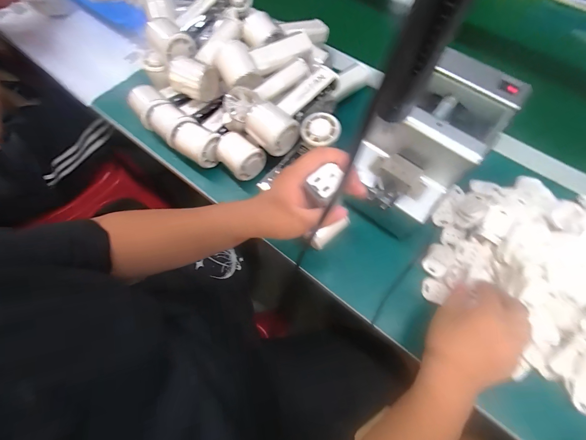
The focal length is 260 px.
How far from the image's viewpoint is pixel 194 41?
1.398 ft

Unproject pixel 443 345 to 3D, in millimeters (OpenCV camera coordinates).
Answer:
(160, 133, 278)

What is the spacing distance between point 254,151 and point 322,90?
134mm

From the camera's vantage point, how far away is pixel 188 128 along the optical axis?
0.414 m

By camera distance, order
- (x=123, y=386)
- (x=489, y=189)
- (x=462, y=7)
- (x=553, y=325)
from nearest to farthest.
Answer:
(x=462, y=7), (x=123, y=386), (x=553, y=325), (x=489, y=189)

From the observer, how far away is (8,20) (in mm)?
585

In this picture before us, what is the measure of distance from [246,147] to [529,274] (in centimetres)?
40.7

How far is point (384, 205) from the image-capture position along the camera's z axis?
33.7cm

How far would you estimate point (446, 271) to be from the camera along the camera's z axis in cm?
35.6

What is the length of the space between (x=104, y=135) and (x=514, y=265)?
90.6 cm

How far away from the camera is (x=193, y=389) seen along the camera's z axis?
24.6cm

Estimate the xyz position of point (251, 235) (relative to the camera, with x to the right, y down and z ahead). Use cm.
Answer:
(-4.7, 1.8, 29.6)

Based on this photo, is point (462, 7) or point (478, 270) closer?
point (462, 7)

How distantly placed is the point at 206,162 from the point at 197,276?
9.36 inches

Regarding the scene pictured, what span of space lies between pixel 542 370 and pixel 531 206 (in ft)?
0.692

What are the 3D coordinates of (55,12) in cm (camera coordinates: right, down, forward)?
(-52.9, -46.4, 58.4)

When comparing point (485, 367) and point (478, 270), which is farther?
point (478, 270)

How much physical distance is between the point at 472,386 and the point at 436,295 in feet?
0.378

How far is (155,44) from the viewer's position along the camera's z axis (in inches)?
17.03

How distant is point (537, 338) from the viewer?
0.311 metres

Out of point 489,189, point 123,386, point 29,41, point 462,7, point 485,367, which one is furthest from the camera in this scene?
point 29,41

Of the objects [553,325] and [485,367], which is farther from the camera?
[553,325]

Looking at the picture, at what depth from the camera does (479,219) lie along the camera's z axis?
36.3 cm
